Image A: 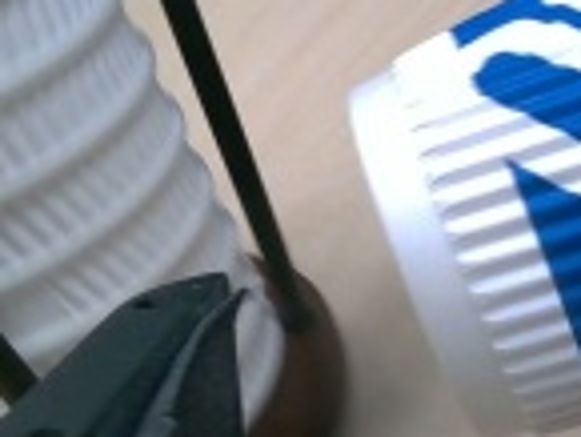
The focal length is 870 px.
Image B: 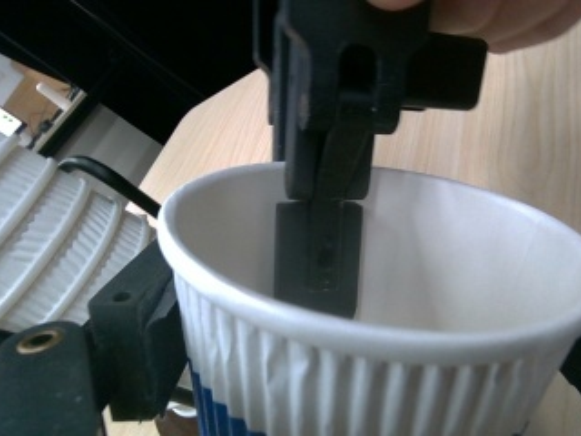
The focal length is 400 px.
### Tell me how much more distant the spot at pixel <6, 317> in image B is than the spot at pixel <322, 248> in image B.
roughly 2.3 inches

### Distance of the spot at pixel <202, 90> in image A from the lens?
roughly 7.3 inches

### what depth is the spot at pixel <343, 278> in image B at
roughly 3.5 inches

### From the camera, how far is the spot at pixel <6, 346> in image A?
roughly 6.1 inches

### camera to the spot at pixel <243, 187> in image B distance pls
roughly 3.4 inches

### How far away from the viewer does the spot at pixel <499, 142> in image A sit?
roughly 3.9 inches

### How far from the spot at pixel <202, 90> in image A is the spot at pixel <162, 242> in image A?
roughly 1.3 inches

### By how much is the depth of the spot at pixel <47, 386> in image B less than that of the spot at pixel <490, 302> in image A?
1.7 inches

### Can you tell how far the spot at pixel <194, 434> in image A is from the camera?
roughly 3.5 inches

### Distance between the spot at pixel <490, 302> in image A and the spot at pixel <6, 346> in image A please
roughly 3.5 inches

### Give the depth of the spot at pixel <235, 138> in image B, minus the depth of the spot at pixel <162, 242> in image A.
10.5 inches

